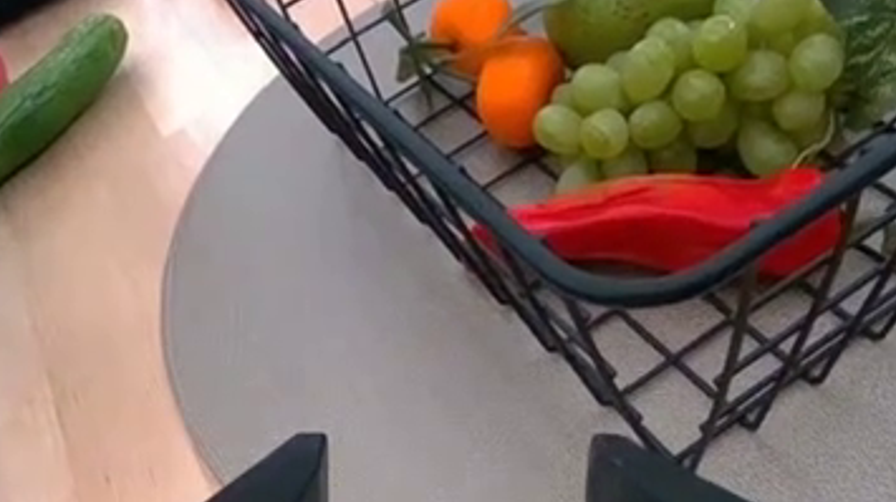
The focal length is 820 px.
Vertical direction of the long red pepper from the green cucumber in the frame: down
Horizontal direction the long red pepper must be moved in the image to align with the gripper: left.
The depth of the green cucumber relative to the long red pepper, from the camera's perspective: farther.
Horizontal move in the image needed to bring the long red pepper to the green cucumber: left.
